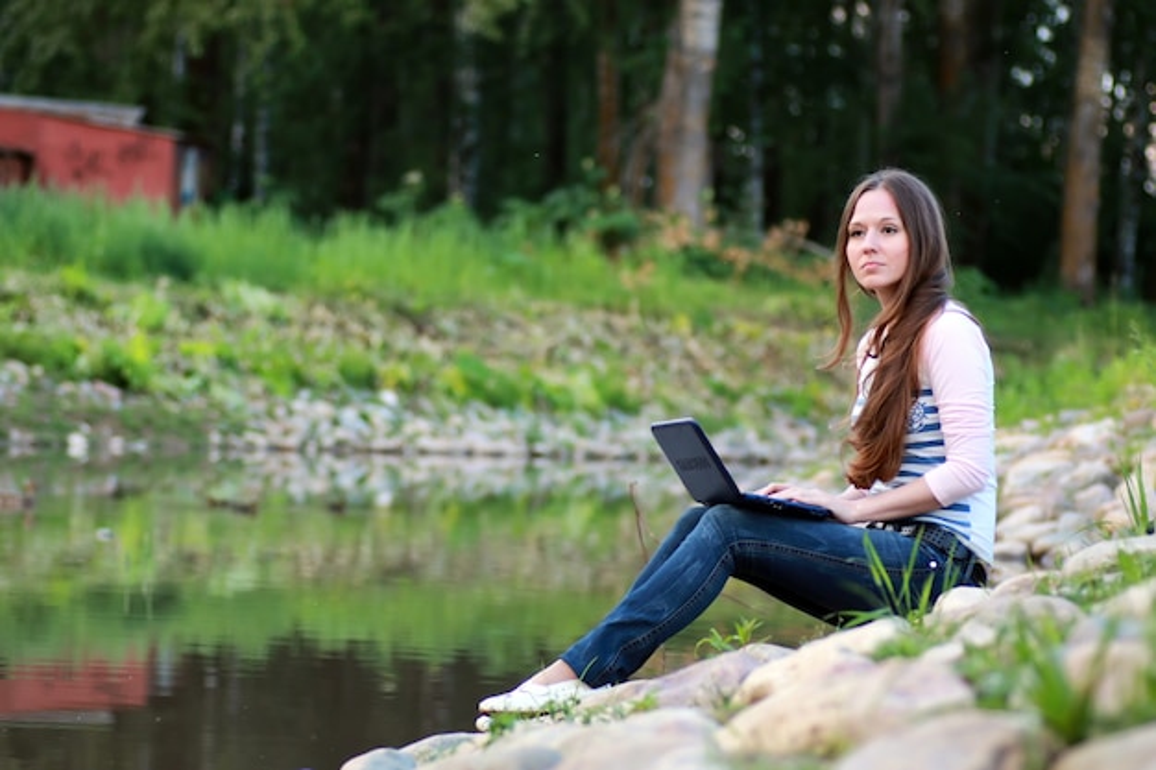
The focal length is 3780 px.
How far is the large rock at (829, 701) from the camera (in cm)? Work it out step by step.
Edges: (719, 744), (965, 680)
Physical span ≈ 35.0 cm
Apparent span = √((965 − 719)² + (744 − 680)²) = 254 px
Depth = focal length × physical span ÷ apparent span = 3780 × 35.0 ÷ 254 = 520.9 cm
